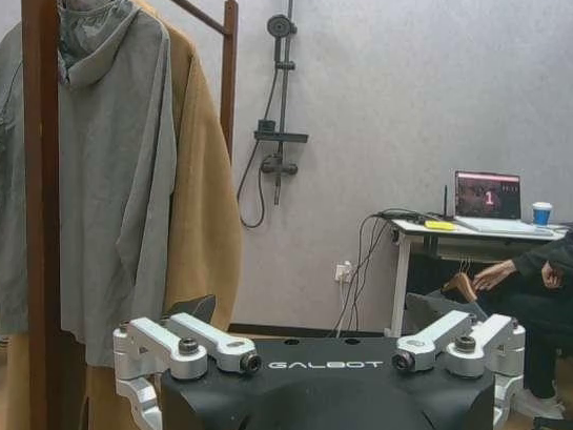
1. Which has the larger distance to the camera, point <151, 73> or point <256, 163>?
point <256, 163>
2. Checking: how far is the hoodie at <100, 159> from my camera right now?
72.5 cm
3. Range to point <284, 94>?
214.7 cm
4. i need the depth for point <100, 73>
70.5 cm
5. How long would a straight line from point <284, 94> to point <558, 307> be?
154.3 cm
